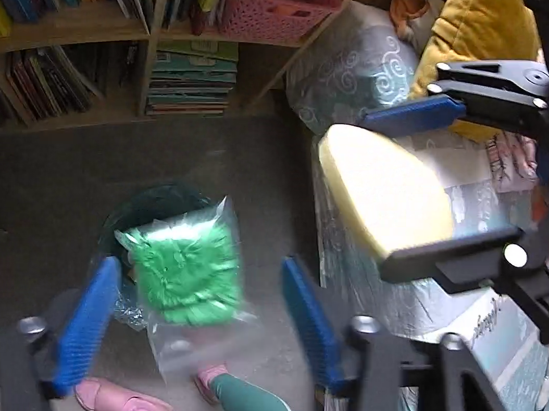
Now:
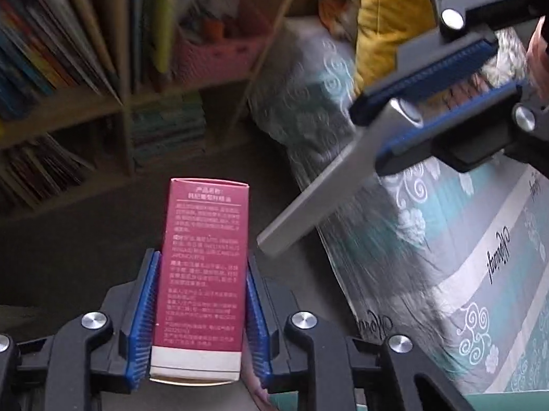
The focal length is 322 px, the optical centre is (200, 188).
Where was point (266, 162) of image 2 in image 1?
[285, 143]
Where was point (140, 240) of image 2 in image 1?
[130, 185]
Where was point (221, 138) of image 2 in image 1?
[246, 103]
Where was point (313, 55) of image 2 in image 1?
[373, 48]
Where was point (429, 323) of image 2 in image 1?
hidden
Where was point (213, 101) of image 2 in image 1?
[250, 61]
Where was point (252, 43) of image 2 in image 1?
[313, 11]
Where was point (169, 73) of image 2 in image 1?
[212, 15]
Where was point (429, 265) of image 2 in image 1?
[423, 311]
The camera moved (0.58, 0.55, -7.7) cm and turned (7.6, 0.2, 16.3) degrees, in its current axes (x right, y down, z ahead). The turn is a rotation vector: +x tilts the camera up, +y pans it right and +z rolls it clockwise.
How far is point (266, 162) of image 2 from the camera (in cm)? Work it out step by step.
Match in image 1: (285, 143)
Lens distortion: small
Corrected for the turn = (285, 143) rotated by (-7.6, -0.2, -16.3) degrees = (273, 164)
Disparity in x = 273 - 266 = 7 px, too small to triangulate
Depth: about 100.1 cm
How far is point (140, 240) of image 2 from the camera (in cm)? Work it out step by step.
Match in image 1: (130, 185)
Lens distortion: small
Corrected for the turn = (130, 185) rotated by (-7.6, -0.2, -16.3) degrees = (136, 248)
Disparity in y = 248 - 240 = 8 px, too small to triangulate
Depth: about 84.3 cm
